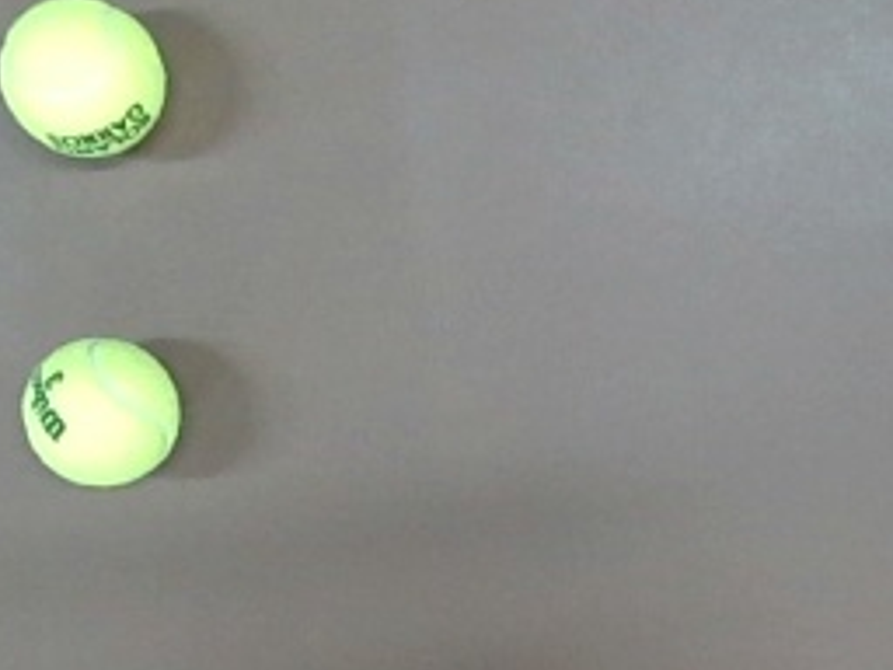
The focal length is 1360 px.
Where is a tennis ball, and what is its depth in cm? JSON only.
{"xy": [81, 61], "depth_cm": 56.4}
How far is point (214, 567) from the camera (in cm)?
66.3
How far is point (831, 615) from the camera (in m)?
0.664
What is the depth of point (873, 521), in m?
0.656
